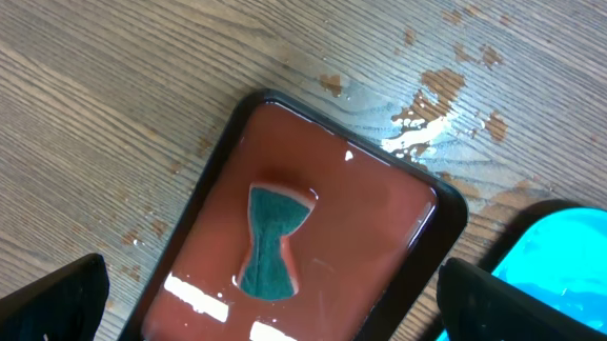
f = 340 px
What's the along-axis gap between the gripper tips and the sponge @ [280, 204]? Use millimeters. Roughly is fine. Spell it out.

one hundred forty-eight millimetres

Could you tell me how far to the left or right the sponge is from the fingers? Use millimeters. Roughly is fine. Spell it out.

five millimetres right

